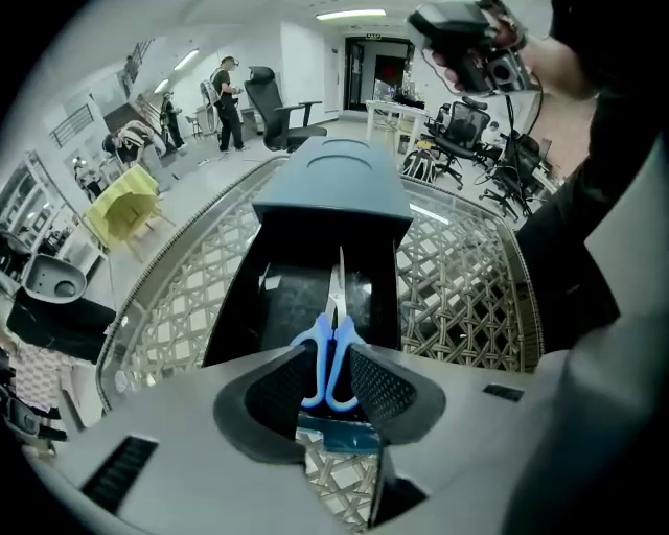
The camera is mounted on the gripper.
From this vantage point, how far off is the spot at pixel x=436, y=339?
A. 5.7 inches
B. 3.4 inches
A. 5.7 inches
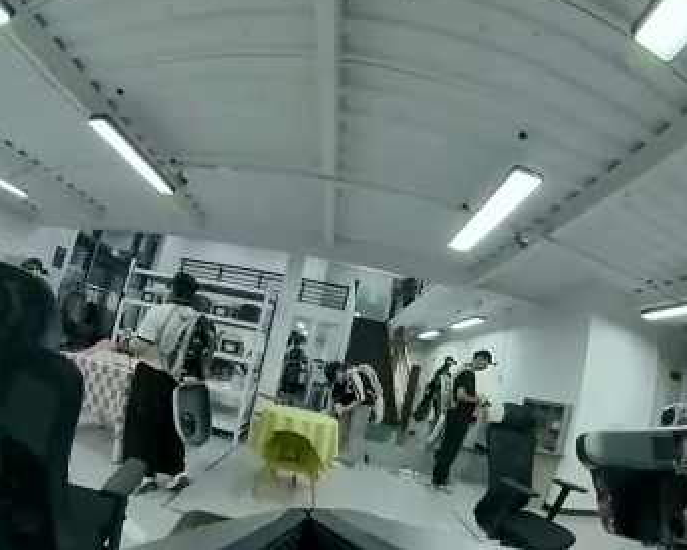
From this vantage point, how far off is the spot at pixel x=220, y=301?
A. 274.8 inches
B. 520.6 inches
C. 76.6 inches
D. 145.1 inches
D. 145.1 inches
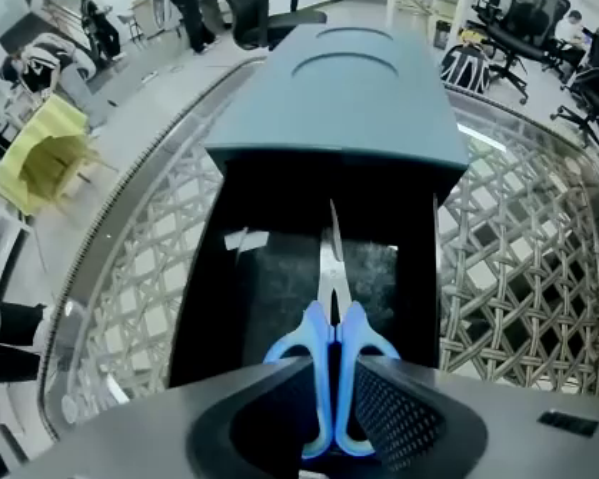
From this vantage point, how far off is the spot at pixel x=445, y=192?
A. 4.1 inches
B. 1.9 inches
A. 4.1 inches
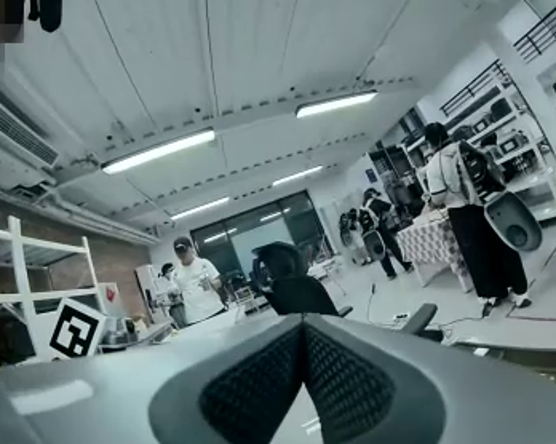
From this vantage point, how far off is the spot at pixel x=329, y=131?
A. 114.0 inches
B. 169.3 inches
B. 169.3 inches
